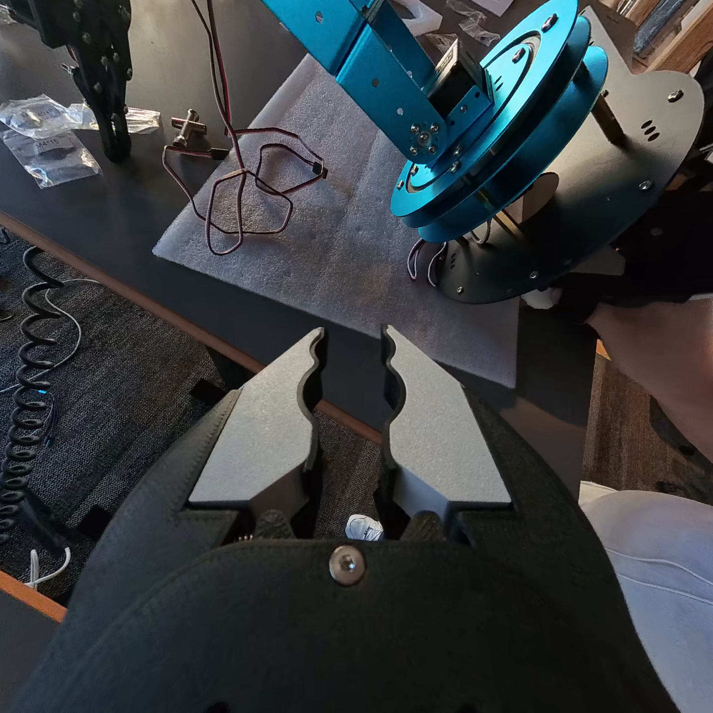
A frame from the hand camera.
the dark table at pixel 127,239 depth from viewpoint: 206mm
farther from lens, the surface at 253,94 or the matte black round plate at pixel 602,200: the surface at 253,94
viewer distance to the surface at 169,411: 1112mm
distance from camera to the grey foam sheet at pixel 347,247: 245mm
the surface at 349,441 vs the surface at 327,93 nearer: the surface at 327,93
